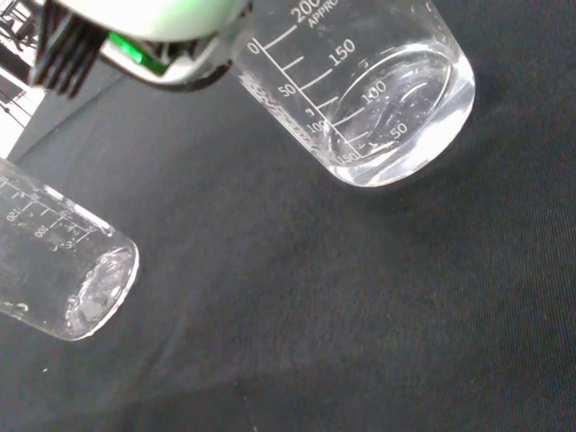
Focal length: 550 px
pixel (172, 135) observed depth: 36.9 centimetres
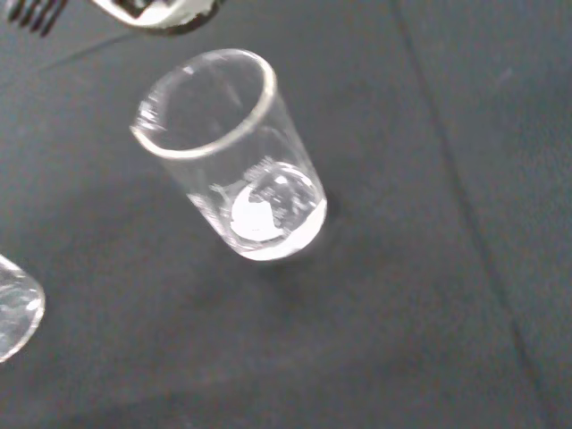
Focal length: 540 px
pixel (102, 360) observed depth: 30.7 centimetres
